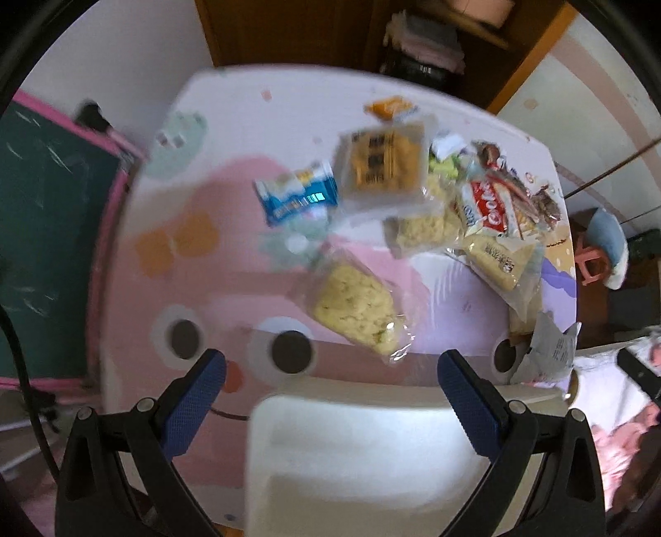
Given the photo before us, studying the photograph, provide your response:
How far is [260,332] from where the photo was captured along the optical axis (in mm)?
228

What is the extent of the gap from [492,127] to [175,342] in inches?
20.38

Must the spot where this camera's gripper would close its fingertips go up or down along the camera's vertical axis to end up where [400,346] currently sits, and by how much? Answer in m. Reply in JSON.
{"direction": "down", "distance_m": 0.028}

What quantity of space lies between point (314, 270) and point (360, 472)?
21.3 centimetres

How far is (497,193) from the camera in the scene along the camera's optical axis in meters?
0.205

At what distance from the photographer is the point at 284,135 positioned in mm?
262

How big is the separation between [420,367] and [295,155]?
0.258 metres

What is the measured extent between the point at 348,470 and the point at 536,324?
0.251 meters

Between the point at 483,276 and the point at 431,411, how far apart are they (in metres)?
0.155

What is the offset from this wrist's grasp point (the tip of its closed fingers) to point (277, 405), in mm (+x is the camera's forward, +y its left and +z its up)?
(6, 30, -40)

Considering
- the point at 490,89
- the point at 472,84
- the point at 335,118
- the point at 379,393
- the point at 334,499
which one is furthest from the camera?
the point at 472,84

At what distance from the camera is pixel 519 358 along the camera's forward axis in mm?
231

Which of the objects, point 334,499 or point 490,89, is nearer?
point 334,499

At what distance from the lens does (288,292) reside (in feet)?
0.769

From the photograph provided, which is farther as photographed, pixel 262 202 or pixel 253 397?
pixel 262 202

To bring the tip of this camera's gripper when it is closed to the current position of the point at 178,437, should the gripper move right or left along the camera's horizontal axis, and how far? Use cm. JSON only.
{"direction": "left", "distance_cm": 5.0}

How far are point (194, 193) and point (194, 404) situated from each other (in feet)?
0.807

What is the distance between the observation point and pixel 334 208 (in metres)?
0.233

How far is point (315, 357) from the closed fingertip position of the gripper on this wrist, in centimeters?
10.3

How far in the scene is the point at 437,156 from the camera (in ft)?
0.742

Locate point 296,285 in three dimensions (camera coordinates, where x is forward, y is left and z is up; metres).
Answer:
(0.236, 0.031, -0.005)

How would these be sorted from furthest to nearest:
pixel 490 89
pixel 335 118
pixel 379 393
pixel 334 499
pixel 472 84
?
1. pixel 472 84
2. pixel 490 89
3. pixel 335 118
4. pixel 334 499
5. pixel 379 393

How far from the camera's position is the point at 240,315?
0.751 ft

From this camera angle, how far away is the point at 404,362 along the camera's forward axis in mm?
228

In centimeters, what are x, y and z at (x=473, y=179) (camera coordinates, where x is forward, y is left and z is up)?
(21.9, -15.0, 10.5)

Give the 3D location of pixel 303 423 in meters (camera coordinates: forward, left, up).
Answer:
(0.209, 0.023, -0.133)

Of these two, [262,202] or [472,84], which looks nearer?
[262,202]
